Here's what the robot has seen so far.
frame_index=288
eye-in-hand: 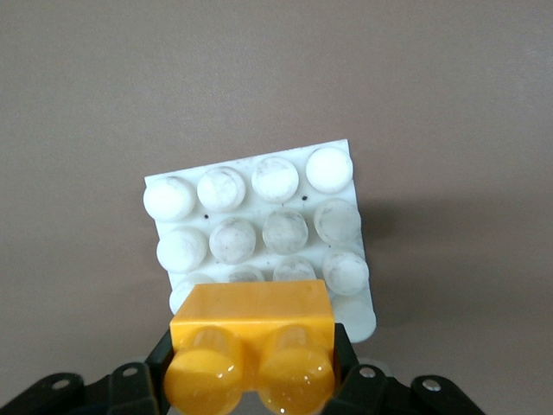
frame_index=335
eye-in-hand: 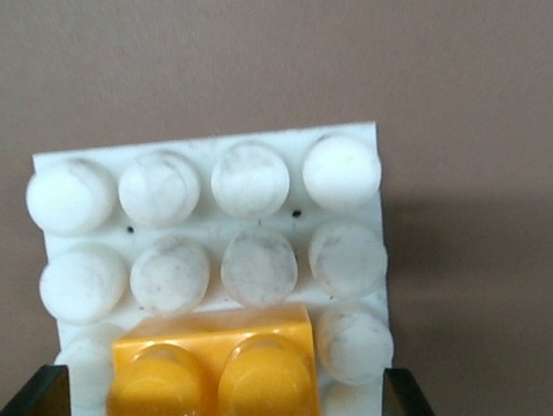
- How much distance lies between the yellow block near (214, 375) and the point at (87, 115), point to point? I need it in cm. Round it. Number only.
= 11
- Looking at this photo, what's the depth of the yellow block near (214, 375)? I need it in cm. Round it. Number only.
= 17
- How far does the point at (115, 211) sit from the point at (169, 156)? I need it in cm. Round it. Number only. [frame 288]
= 5
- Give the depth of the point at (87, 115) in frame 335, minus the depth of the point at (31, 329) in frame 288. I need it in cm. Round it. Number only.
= -3
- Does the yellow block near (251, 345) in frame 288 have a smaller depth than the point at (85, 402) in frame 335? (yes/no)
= Yes
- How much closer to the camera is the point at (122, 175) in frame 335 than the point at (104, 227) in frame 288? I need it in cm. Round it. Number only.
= 3
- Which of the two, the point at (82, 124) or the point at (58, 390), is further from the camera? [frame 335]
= point at (82, 124)
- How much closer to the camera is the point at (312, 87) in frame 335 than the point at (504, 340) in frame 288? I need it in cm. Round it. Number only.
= 3
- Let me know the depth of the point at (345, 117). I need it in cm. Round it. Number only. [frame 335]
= 20
